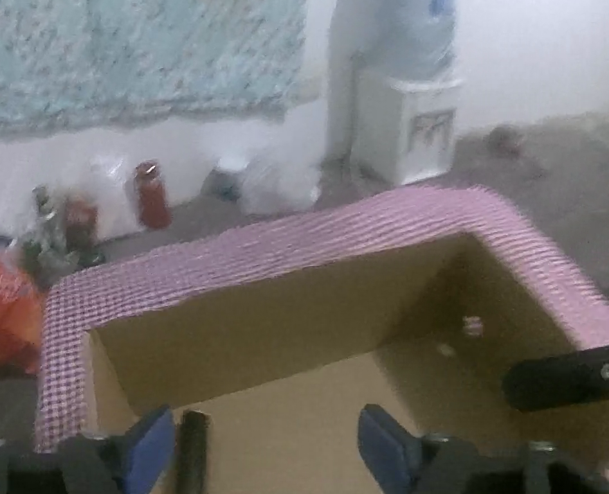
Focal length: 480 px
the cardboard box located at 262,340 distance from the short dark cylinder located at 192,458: 0.11 m
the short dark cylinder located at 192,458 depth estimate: 0.31 m
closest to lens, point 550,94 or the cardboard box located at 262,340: the cardboard box located at 262,340
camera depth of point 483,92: 1.78 m
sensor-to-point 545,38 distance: 1.76 m
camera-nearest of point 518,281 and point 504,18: point 518,281
